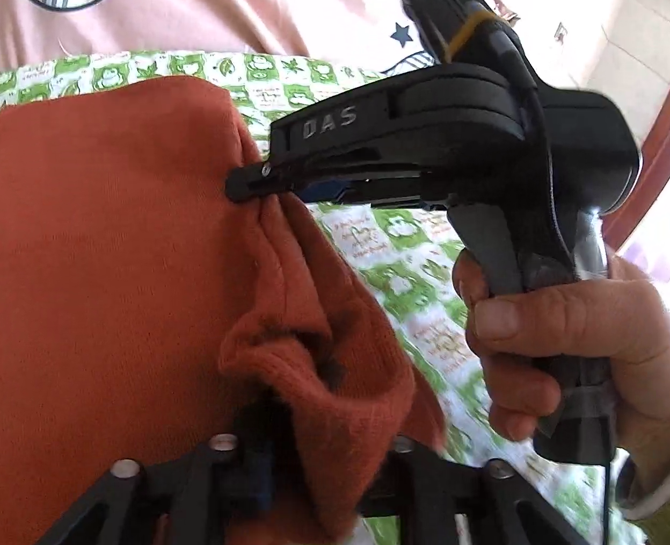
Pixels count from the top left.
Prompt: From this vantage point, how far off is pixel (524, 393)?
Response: approximately 9.4 cm

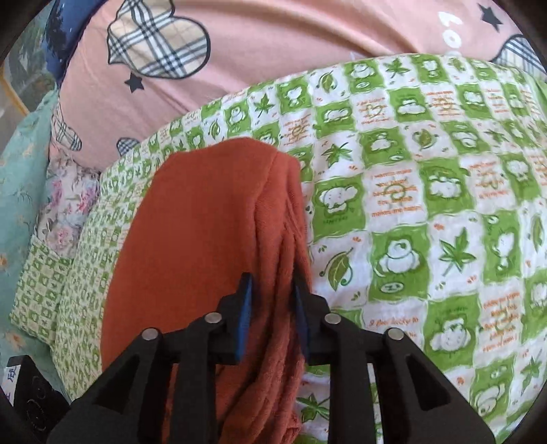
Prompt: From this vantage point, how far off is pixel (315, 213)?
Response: approximately 14.8 cm

